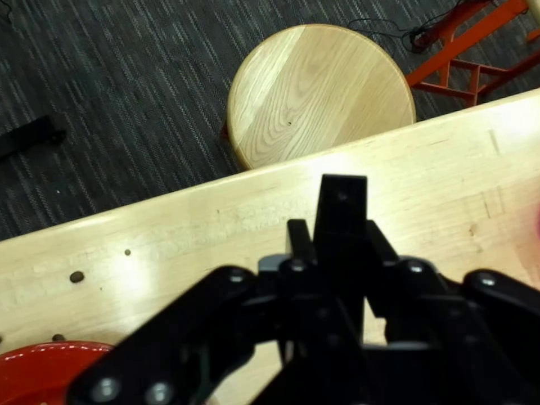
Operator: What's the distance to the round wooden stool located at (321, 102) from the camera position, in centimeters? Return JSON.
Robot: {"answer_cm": 73}
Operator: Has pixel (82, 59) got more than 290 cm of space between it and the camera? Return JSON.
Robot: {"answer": false}
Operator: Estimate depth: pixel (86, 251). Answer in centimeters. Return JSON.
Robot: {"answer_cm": 34}
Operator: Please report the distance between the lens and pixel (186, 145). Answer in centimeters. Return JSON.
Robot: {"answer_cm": 139}
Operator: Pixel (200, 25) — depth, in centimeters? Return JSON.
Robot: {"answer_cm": 145}
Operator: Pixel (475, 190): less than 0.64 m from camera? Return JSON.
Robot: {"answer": true}
